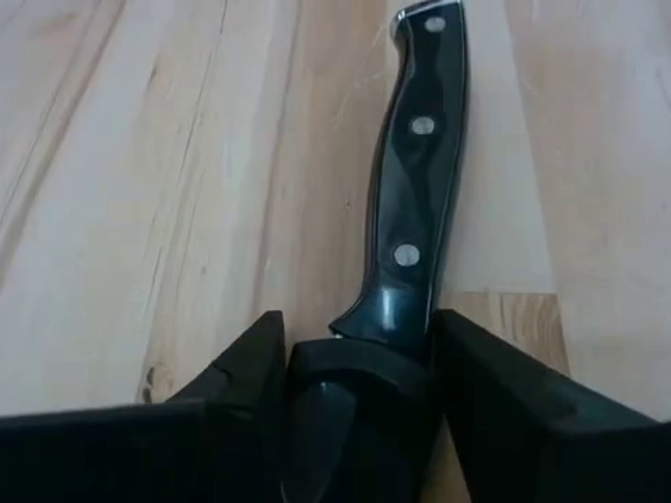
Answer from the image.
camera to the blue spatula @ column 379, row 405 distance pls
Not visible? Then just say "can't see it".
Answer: can't see it
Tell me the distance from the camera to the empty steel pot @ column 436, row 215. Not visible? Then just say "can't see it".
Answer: can't see it
Let me know whether the spot at pixel column 308, row 192 is farther from the camera than 50 mm. Write 1 for yes and 0 for no.
Answer: 1
Depth of the black-handled knife @ column 415, row 183 from the viewer? Not visible? Then just say "can't see it".
Answer: about 101 mm
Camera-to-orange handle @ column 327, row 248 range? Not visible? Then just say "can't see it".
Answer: can't see it
Give a pixel on the handle, and its distance along the optical axis in millimeters. Not visible? Then just say "can't see it".
Answer: column 366, row 320, 91 mm
